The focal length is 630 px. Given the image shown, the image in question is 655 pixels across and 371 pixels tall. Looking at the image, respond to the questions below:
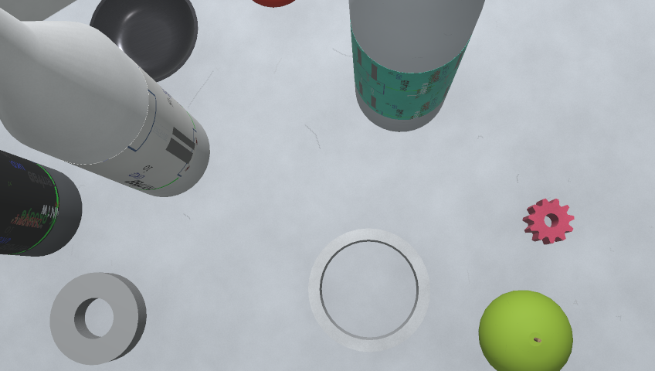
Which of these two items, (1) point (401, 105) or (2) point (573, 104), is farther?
(2) point (573, 104)

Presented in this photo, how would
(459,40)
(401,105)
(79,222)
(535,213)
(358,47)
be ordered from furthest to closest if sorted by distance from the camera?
1. (79,222)
2. (535,213)
3. (401,105)
4. (358,47)
5. (459,40)

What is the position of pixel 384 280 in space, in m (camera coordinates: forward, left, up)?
(0.507, -0.046, -0.076)

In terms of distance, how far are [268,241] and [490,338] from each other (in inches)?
7.45

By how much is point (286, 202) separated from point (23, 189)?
19.6 cm

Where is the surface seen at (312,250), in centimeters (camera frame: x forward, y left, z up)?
(51.5, 1.2, -5.3)

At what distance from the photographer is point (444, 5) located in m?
0.316

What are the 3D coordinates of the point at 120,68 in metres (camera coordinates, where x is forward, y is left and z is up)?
(0.347, 0.114, 0.064)

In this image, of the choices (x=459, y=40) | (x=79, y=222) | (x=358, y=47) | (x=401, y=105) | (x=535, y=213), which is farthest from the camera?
(x=79, y=222)

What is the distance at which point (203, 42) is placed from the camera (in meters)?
0.548

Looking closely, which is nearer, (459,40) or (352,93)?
(459,40)

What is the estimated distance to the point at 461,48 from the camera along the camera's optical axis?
14.49 inches

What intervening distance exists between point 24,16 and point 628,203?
0.885 metres

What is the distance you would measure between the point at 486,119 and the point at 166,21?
287 millimetres

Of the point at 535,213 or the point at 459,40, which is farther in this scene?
the point at 535,213

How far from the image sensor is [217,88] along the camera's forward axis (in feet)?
1.774

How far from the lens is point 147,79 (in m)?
0.396

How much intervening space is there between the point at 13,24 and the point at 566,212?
39.5 centimetres

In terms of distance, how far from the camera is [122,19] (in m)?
0.550

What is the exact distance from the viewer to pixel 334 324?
0.485 m

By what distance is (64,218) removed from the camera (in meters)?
0.503

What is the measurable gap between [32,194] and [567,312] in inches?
16.26

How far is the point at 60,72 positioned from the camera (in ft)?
1.021
